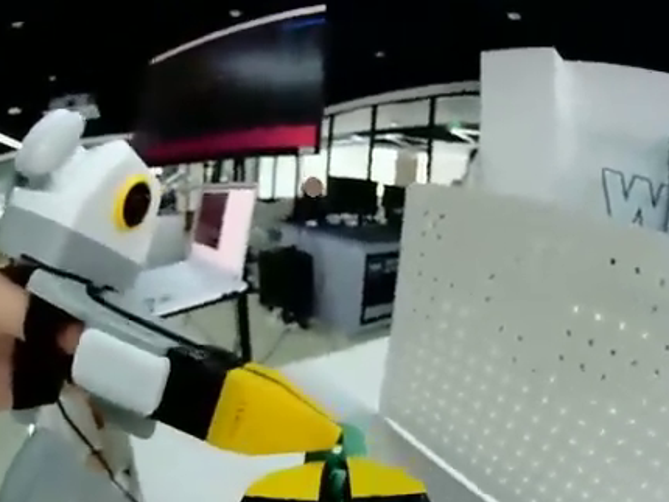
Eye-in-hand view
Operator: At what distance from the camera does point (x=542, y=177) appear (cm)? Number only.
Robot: 220.4
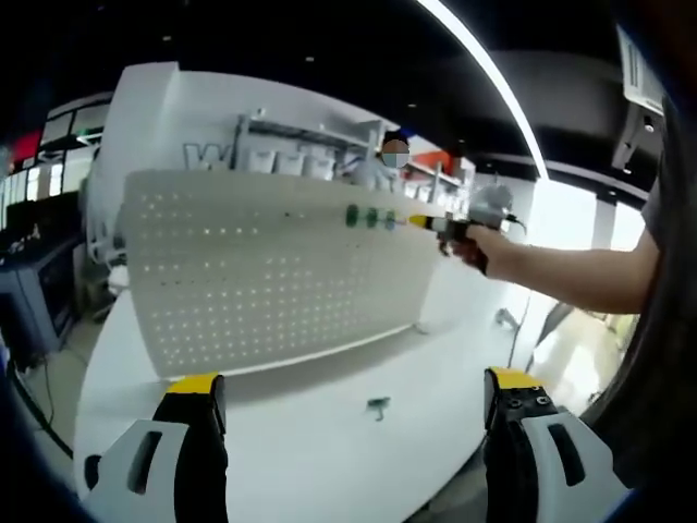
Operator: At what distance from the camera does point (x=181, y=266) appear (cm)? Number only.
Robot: 28.0
